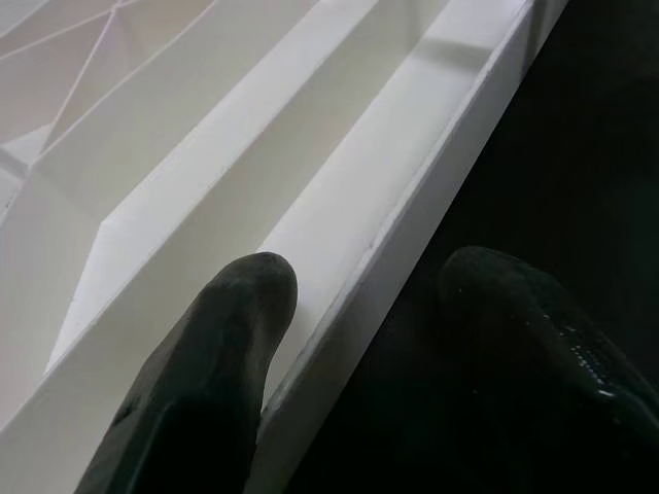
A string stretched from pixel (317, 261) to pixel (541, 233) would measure 67mm.
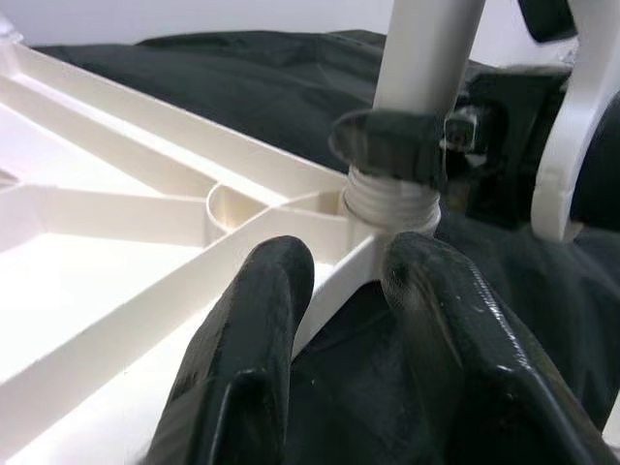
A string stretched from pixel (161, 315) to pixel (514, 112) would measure 152mm.
